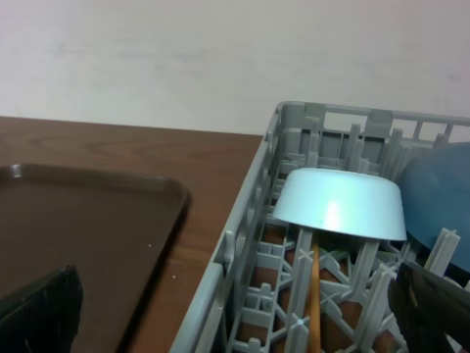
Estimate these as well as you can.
**Question:** The brown tray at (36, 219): still ahead of the fingertips after they advance 37 cm in the direction they face? Reply YES or NO.
**Answer:** NO

**Question:** Work out how far left or right the brown tray is from the claw. Tell me briefly.
**Answer:** 24 cm left, approximately.

